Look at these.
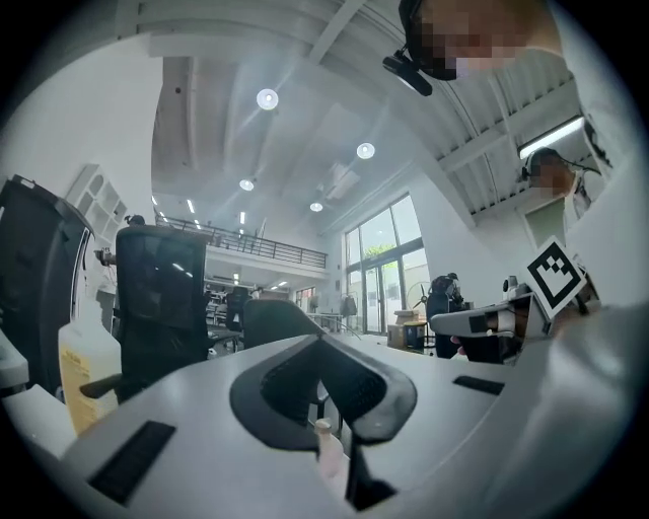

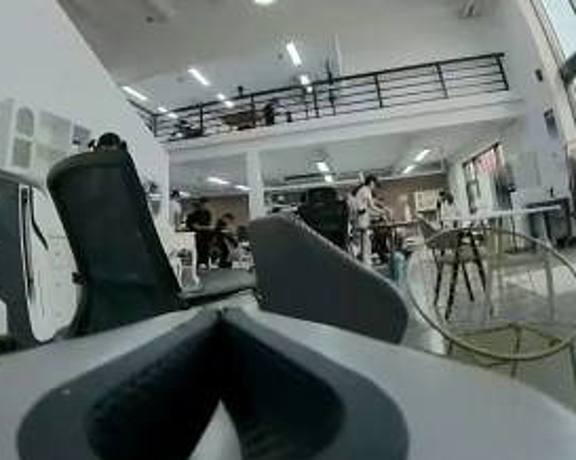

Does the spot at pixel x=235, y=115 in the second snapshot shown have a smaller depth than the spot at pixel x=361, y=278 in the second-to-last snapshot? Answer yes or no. No
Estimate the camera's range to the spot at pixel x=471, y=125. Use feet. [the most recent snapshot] ~19 feet
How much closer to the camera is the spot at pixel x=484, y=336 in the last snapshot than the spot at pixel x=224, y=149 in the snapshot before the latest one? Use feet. 11 feet
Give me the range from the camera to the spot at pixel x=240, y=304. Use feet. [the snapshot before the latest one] ~9 feet
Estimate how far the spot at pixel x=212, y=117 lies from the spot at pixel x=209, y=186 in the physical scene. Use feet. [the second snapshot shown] ~6 feet
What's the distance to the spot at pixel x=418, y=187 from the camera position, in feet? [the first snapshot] ~13 feet
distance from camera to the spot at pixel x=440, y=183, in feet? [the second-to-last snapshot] ~5 feet
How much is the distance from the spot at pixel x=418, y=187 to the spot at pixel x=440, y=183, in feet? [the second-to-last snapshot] ~9 feet
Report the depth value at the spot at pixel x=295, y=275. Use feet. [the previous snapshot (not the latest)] ~22 feet
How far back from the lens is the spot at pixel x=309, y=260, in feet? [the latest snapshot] ~2 feet
